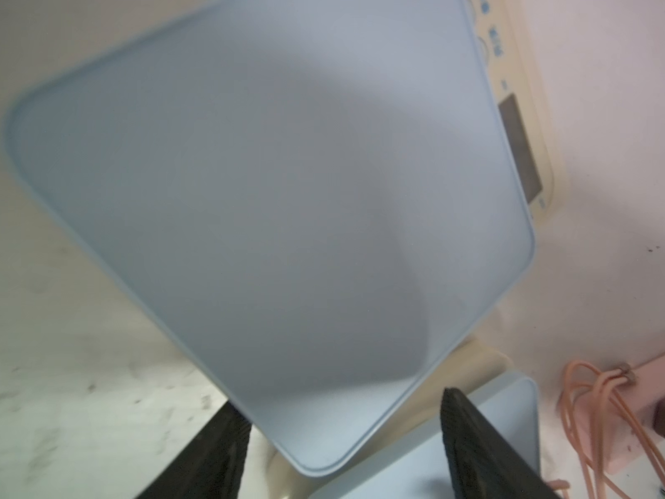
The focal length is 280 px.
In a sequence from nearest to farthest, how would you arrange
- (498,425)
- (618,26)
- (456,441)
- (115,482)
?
(456,441) < (115,482) < (498,425) < (618,26)

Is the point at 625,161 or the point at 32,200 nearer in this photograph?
the point at 32,200

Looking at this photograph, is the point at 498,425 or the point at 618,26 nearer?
the point at 498,425

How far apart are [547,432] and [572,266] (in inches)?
4.71

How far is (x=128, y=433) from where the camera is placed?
10.7 cm

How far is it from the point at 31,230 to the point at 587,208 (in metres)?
0.273

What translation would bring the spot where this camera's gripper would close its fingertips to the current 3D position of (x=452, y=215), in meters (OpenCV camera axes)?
(0.042, -0.062, 0.013)

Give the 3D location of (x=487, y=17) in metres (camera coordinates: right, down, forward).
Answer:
(0.073, -0.102, 0.126)

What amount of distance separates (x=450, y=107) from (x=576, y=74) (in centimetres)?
11.5

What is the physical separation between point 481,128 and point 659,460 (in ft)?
0.806

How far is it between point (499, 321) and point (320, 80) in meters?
0.157

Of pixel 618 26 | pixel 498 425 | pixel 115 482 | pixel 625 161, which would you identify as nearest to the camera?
pixel 115 482

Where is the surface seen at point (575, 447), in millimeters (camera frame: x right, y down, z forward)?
(183, 139, 200)

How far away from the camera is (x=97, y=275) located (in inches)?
3.78

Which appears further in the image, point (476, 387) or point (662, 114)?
point (662, 114)

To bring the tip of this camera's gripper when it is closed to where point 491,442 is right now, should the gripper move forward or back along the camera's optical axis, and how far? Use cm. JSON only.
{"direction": "back", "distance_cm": 2.8}

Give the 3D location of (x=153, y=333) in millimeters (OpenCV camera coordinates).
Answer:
(-63, 28, 104)

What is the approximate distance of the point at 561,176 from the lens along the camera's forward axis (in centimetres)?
16.1

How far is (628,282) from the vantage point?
208mm

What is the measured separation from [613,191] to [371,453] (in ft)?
0.734

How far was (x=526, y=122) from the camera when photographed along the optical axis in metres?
0.144

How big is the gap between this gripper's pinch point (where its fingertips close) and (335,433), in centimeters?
1.0

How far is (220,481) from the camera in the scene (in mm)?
80

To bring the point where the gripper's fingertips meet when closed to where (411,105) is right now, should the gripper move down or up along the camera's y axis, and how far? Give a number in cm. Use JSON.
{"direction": "up", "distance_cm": 9.8}

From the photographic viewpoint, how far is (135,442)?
0.354 feet

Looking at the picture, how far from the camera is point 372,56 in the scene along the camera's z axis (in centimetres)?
9.5

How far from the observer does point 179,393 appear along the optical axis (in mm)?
110
